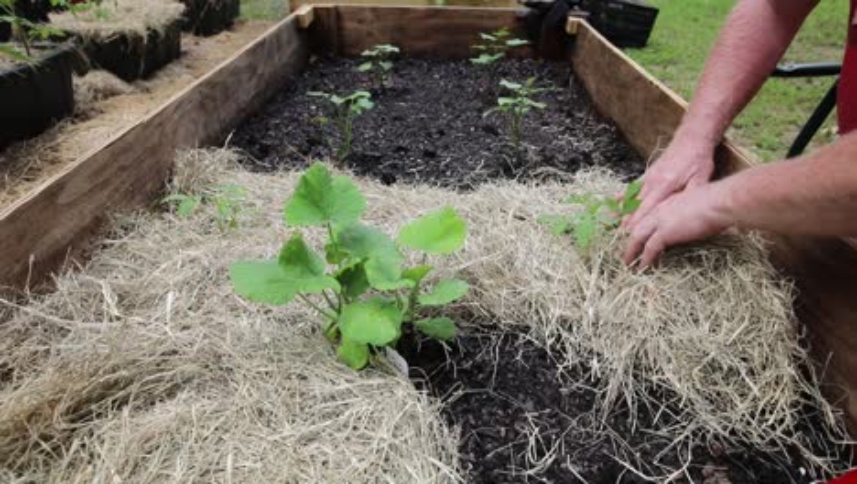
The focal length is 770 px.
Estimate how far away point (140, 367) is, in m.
0.896
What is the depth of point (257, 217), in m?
1.251
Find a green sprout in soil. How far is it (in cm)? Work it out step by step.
Location: (357, 270)
Edge pixels: (233, 264), (460, 297)
Apparent size = √((460 - 233)² + (297 - 264)²) = 229 px
True size ≈ 27.4 cm
Distance = focal length · true size / apparent size = 770 · 27.4 / 229 = 92.1 cm
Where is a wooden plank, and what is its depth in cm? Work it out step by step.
Location: (636, 98)
Edge pixels: (566, 26), (733, 171)
Apparent size = √((733 - 566)² + (171 - 26)²) = 221 px
True size ≈ 44.5 cm
Distance = focal length · true size / apparent size = 770 · 44.5 / 221 = 155.0 cm
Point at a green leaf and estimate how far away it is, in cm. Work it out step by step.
Location: (325, 200)
Edge pixels: (288, 202), (363, 198)
Apparent size = √((363 - 288)² + (202 - 198)²) = 75 px
True size ≈ 9.0 cm
Distance = focal length · true size / apparent size = 770 · 9.0 / 75 = 92.4 cm
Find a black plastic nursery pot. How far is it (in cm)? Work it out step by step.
Location: (134, 52)
Edge pixels: (86, 57), (180, 44)
Apparent size = √((180 - 86)² + (57 - 44)²) = 95 px
True size ≈ 27.7 cm
Distance = focal length · true size / apparent size = 770 · 27.7 / 95 = 224.5 cm
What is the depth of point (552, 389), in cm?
96.5
